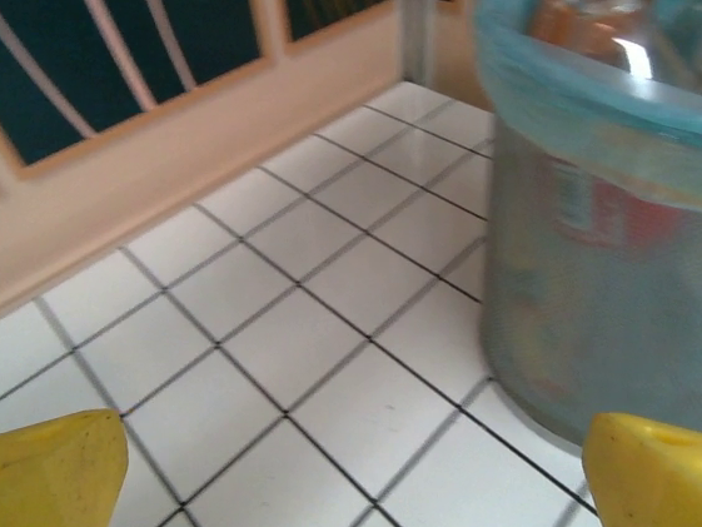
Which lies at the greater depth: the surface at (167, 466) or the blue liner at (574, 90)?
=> the surface at (167, 466)
